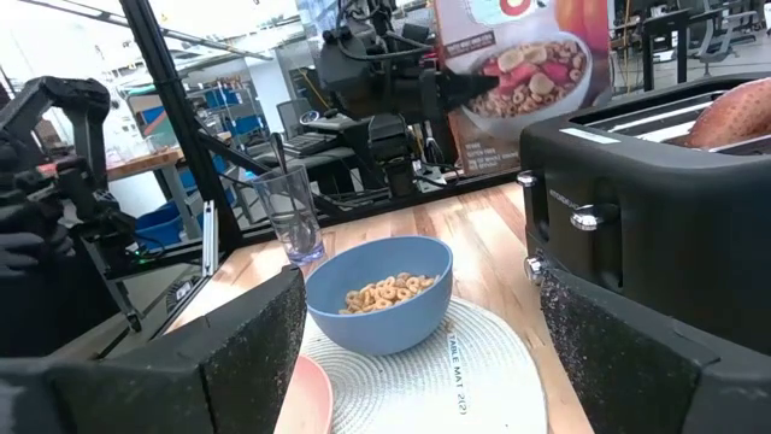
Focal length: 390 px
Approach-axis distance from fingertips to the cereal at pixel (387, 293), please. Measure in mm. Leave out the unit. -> 238
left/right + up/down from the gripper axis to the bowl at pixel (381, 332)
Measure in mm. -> left 16, then down 143
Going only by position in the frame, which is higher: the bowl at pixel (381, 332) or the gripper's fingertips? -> The gripper's fingertips.
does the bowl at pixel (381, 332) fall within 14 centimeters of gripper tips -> No.
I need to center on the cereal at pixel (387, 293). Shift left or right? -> left
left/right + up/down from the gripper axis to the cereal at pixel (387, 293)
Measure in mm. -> left 11, then down 148
